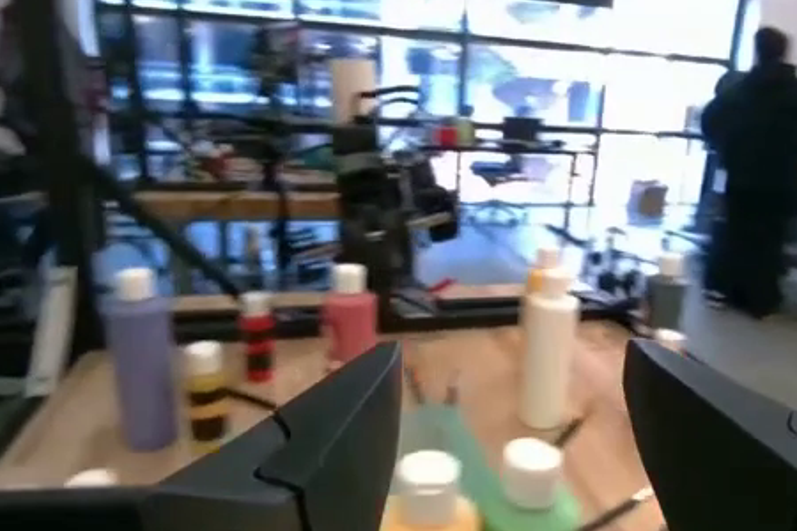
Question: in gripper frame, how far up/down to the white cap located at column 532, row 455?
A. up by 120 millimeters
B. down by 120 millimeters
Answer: B

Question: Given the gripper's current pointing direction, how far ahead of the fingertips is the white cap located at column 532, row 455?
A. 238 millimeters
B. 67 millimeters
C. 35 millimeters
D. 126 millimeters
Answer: D

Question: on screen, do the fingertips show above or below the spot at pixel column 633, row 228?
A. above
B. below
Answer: B

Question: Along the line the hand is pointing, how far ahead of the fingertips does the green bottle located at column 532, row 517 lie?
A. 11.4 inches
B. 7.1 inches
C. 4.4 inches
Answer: C

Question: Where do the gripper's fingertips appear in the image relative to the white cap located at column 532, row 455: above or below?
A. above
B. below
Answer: A

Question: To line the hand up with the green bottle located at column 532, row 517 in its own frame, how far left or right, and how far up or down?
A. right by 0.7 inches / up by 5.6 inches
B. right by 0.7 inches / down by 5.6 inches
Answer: B

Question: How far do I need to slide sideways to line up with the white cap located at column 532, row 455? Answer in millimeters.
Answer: Right by 18 millimeters

